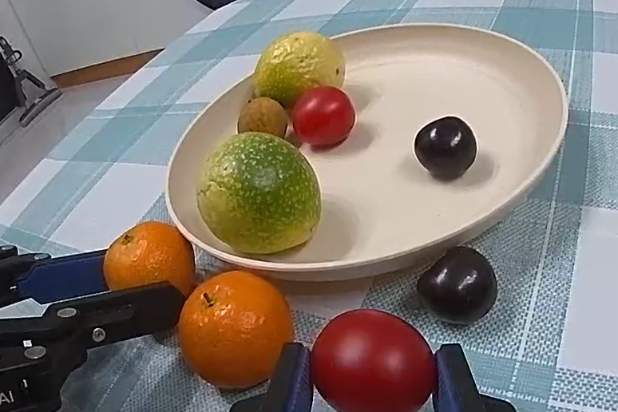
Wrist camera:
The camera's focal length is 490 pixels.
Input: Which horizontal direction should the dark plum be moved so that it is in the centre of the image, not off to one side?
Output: Left.
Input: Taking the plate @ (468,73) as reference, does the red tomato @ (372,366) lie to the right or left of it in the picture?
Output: Left.
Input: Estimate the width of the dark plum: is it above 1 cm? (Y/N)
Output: Y.
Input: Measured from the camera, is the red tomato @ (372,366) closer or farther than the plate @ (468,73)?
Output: Closer.
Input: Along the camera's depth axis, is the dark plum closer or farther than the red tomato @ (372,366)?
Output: Farther.
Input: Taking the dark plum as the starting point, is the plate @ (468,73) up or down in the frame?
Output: Up.
